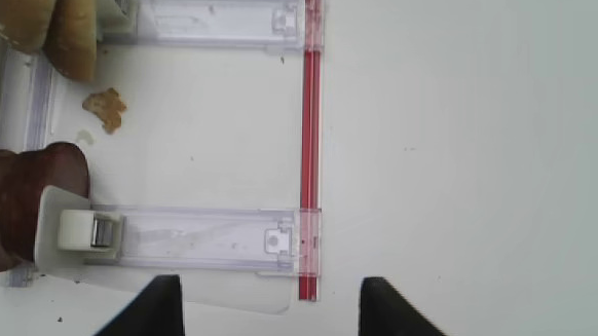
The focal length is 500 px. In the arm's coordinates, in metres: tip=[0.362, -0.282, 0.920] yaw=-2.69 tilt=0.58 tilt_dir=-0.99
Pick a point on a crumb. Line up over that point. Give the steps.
Crumb: pixel (105, 108)
Spot straight below the gripper: (292, 293)
Gap right in the image ≈ -0.112 m
Gap up in the image ≈ 0.108 m
Image right, in the arm's axes = (cos(yaw), sin(yaw)) = (cos(-2.69), sin(-2.69)) = (-0.900, -0.436)
Image up, in the arm's axes = (-sin(yaw), cos(yaw)) = (0.436, -0.900)
Move = gap right × image right + gap up × image up = -0.112 × (-0.900, -0.436) + 0.108 × (0.436, -0.900) = (0.148, -0.048) m
Goal = tip + move = (0.362, -0.282) + (0.148, -0.048) = (0.510, -0.330) m
Distance to move = √(0.148² + (-0.048)²) = 0.156 m
Lined up already (within 0.02 m)? 0.156 ≥ 0.02, so no
